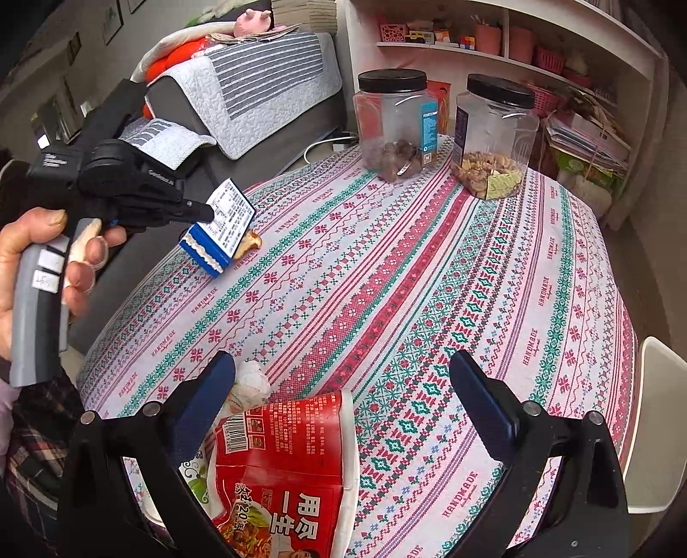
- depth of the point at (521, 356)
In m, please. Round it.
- about 0.19 m
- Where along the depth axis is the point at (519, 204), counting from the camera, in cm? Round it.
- about 32 cm
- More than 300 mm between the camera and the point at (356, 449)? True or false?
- false
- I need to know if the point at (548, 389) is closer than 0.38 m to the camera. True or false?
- true
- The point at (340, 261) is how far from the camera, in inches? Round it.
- about 11 in
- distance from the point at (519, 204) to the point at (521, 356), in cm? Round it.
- about 24 cm
